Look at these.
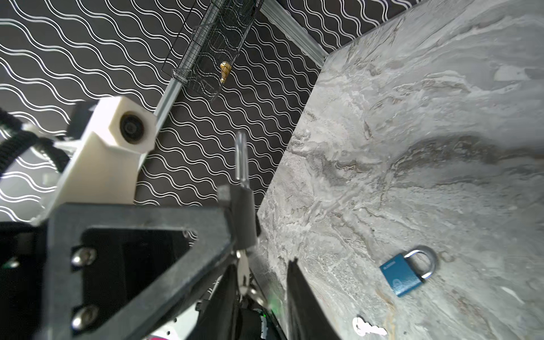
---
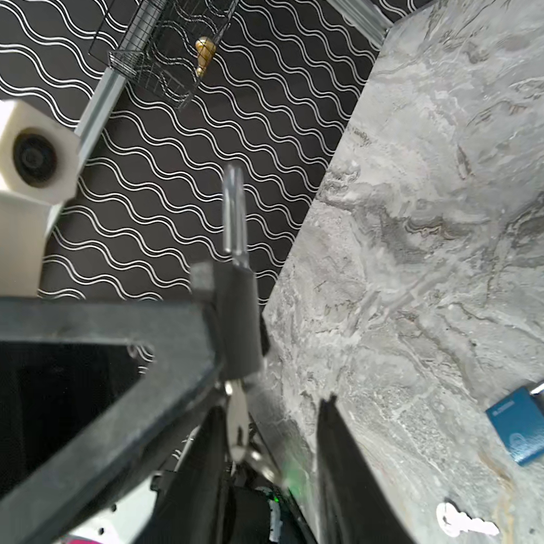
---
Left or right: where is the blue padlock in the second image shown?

Right.

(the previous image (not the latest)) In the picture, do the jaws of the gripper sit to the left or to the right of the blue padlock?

Left.

